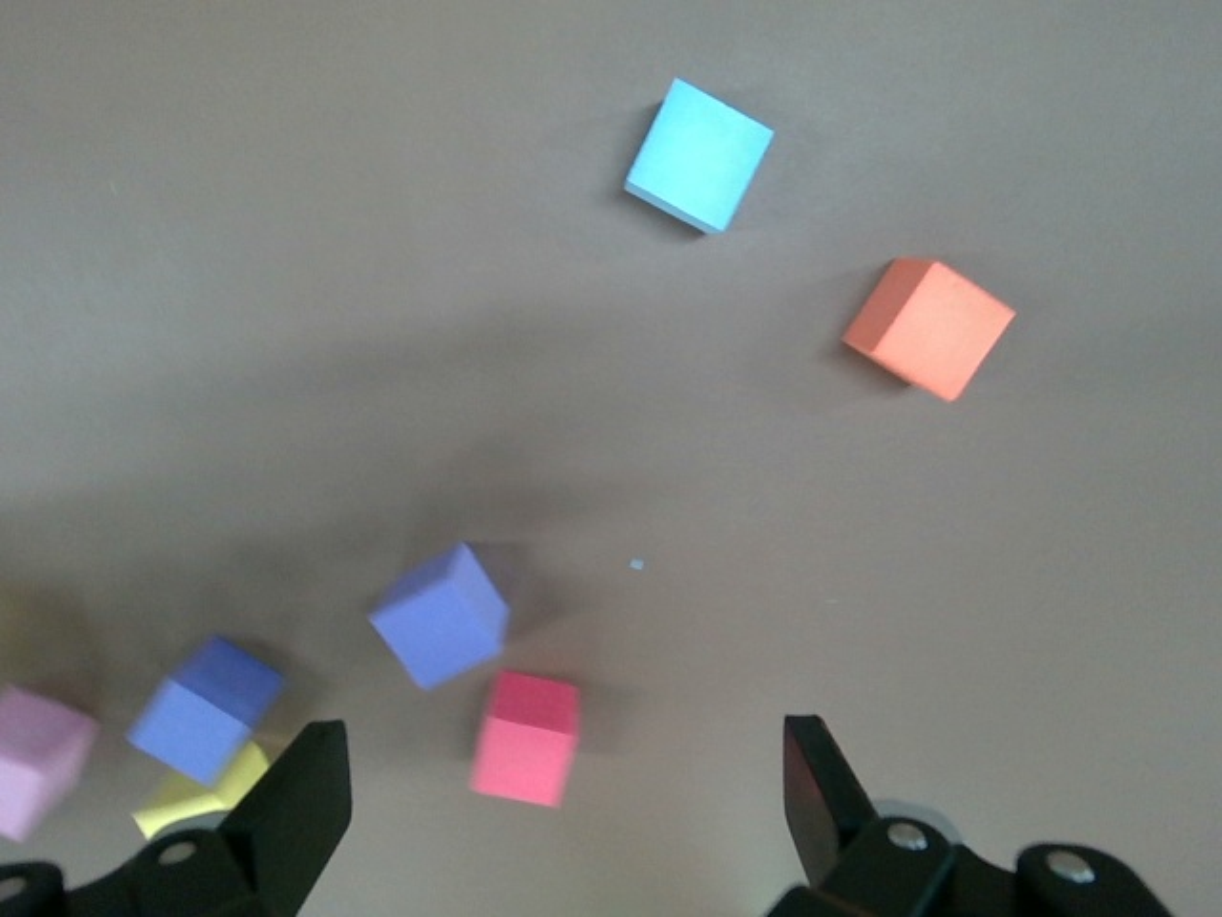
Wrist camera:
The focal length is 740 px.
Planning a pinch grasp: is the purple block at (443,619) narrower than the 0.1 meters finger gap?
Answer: Yep
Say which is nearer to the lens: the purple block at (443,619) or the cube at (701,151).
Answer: The cube
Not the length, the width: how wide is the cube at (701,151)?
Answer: Approximately 0.060 meters
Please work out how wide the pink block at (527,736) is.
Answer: Approximately 0.064 meters
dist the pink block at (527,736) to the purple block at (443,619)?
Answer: Approximately 0.103 meters
